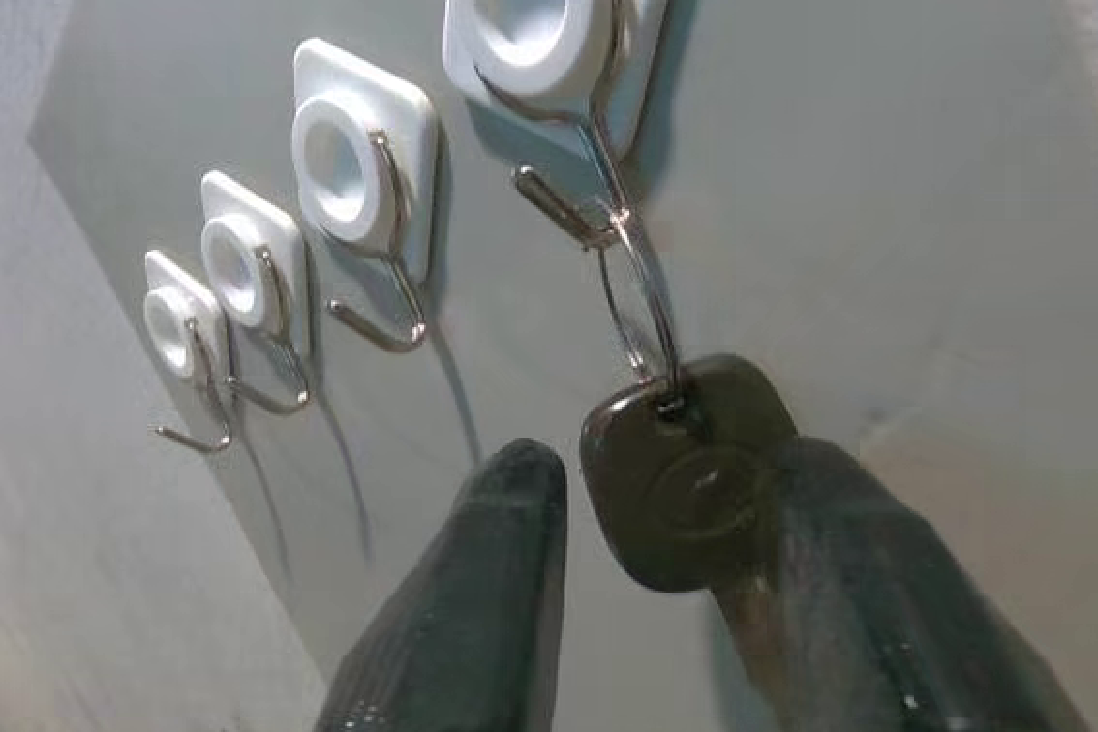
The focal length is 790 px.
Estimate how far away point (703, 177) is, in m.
0.111
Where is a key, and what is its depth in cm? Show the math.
Position in the image: (671, 475)
Endpoints: (659, 380), (737, 574)
Span in pixels = √((737 − 659)² + (574 − 380)²) = 209 px
Actual span ≈ 3.2 cm
Distance from the camera = focal length × actual span / span in pixels = 790 × 3.2 / 209 = 12.1 cm
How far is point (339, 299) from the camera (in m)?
0.182
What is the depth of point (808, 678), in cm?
8.2
